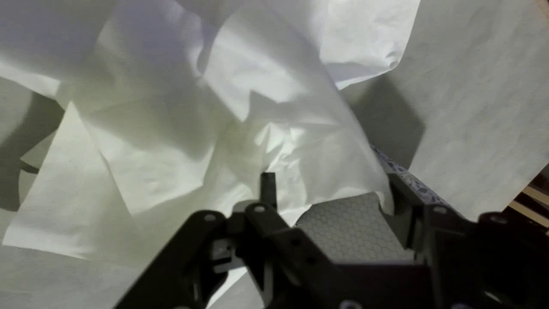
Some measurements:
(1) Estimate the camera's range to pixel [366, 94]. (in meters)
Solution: 0.256 m
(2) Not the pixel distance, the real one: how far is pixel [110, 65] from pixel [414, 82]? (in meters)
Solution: 0.240 m
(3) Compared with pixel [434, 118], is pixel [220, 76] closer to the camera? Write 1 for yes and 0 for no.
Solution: 1
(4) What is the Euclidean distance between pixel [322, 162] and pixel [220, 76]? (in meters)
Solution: 0.074 m
